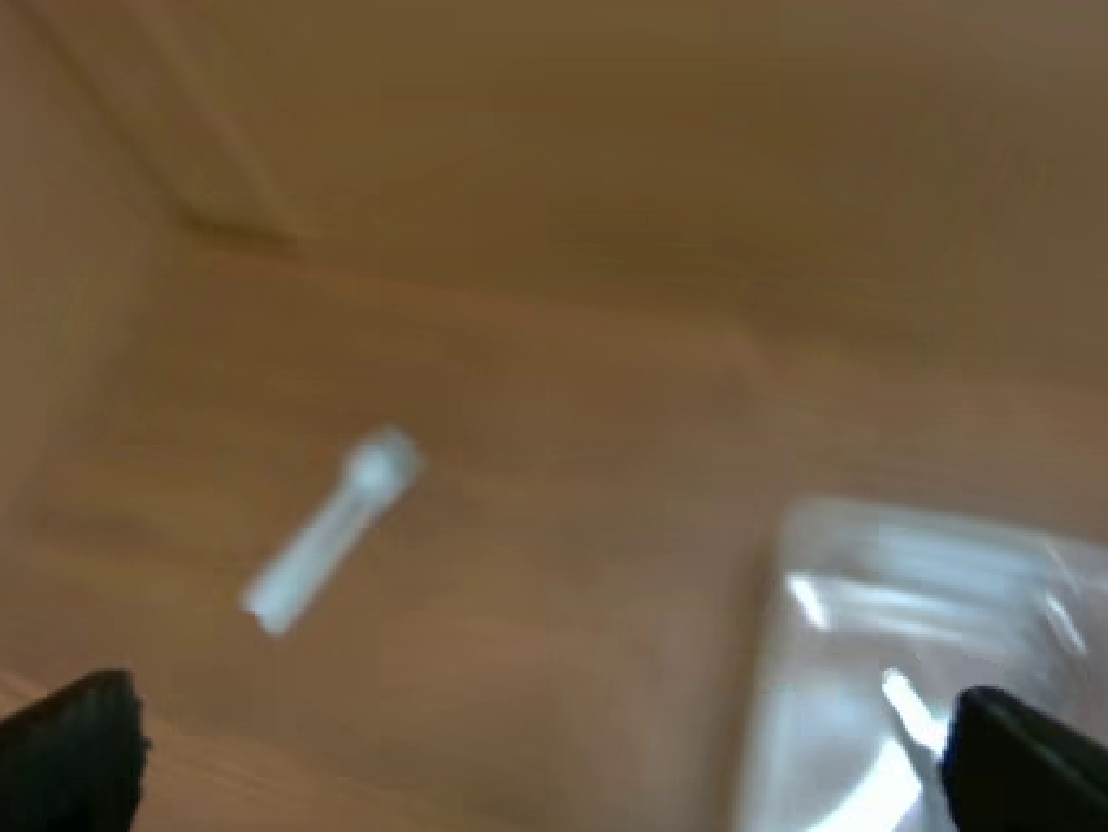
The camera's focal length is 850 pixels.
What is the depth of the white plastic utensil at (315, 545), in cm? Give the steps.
True size ≈ 15.5 cm
Endpoints: (259, 614), (405, 438)
Size in pixels = √((405 - 259)² + (614 - 438)²) = 229 px
Distance = focal length × true size / size in pixels = 850 × 15.5 / 229 = 57.5 cm
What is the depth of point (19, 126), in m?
0.565
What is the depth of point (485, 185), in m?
0.572
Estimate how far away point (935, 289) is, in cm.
54.5
